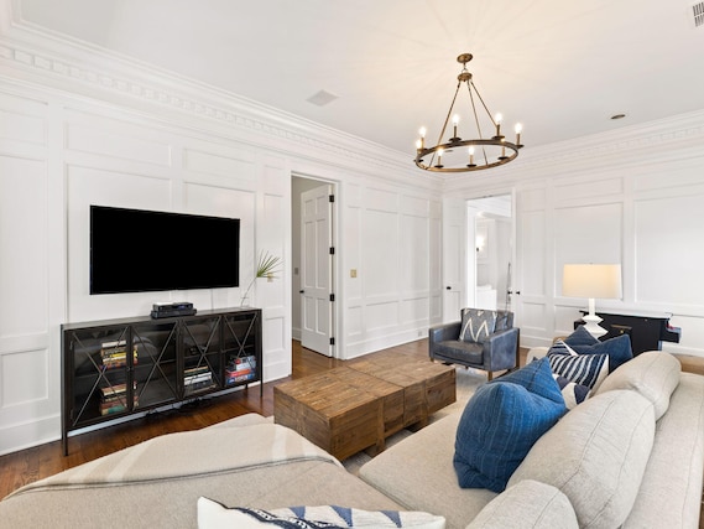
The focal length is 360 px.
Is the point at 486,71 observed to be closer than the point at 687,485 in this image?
No

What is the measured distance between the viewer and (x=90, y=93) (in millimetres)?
2730

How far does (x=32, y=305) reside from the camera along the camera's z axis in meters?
2.52

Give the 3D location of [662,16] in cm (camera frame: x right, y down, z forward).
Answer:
(199, -159, 234)

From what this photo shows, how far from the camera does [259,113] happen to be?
3.60m

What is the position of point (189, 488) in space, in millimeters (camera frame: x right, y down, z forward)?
(-508, 701, 1119)

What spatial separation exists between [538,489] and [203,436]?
1201 millimetres

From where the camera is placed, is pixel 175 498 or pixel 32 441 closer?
pixel 175 498

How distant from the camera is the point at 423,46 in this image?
8.56 feet

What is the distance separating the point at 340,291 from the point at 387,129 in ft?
6.80

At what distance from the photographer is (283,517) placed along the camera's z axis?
76cm

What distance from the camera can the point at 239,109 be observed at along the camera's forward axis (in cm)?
348

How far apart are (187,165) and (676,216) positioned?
5223 millimetres

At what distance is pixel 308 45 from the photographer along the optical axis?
261 centimetres

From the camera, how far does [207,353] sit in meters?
3.11

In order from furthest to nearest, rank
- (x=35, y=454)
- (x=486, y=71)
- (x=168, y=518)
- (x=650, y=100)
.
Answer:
(x=650, y=100) → (x=486, y=71) → (x=35, y=454) → (x=168, y=518)

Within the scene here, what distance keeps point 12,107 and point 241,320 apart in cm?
225

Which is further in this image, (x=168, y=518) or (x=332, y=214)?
(x=332, y=214)

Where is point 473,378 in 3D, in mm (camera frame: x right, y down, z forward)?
(1320, 1241, 3943)

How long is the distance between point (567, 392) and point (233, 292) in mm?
2905

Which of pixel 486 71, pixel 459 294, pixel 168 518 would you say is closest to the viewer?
pixel 168 518

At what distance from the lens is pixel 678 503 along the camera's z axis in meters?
1.06

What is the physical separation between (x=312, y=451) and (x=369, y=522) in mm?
667
